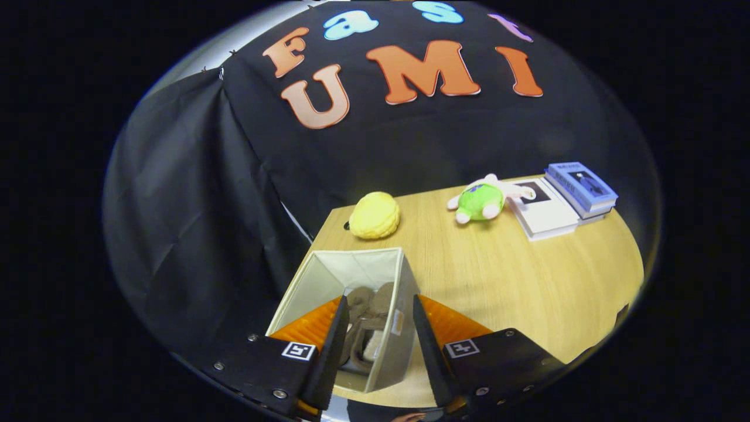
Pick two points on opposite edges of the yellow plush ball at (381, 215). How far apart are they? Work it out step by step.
True size ≈ 14.7 cm
Opposite edges: (350, 215), (400, 215)
Apparent size = 400 − 350 = 50 px
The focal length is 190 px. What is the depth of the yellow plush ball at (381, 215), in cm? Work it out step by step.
Distance from the camera = focal length × true size / apparent size = 190 × 14.7 / 50 = 55.9 cm
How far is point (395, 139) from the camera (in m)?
0.680
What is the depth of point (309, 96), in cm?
60.3
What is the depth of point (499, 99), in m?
0.459
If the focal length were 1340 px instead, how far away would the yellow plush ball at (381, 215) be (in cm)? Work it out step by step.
Distance from the camera = focal length × true size / apparent size = 1340 × 14.7 / 50 = 394.0 cm
